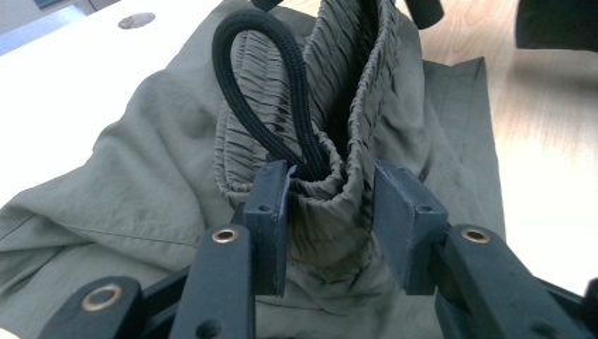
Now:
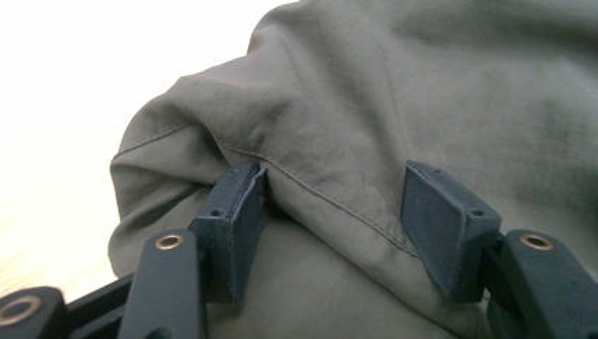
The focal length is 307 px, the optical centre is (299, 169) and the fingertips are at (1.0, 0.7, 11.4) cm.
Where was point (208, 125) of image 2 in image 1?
[50, 215]
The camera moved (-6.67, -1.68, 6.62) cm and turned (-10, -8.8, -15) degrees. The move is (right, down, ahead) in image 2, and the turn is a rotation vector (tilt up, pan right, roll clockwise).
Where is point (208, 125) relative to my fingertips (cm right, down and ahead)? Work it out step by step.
Same point in image 1: (50, 215)
Lens distortion: small
With the camera's turn undone = (50, 215) rotated by (10, 8.8, 15) degrees = (122, 106)
Shift in x = 122 − 208 = -86 px
Pixels from centre = 122 − 299 = -177 px
Depth = (focal length × move right − pixels from centre × move ahead) / shift = (307 × (-6.67) − (-177) × 6.62) / (-86) = (-2047.69 − (-1171.74)) / (-86) = -875.95 / (-86) = 10.2 cm
Right of the camera = (x − centre x) × depth / focal length = (208 − 299) × 10.2 / 307 = -3.0 cm
Down from the camera = (y − centre y) × depth / focal length = (125 − 169) × 10.2 / 307 = -1.5 cm
From the fingertips = (right, down, depth) − fingertips = (-3.0, -1.5, 10.2) − (1.0, 0.7, 11.4) = (-4.0, -2.2, -1.2) cm
Would the fingertips close on that exact spot? no
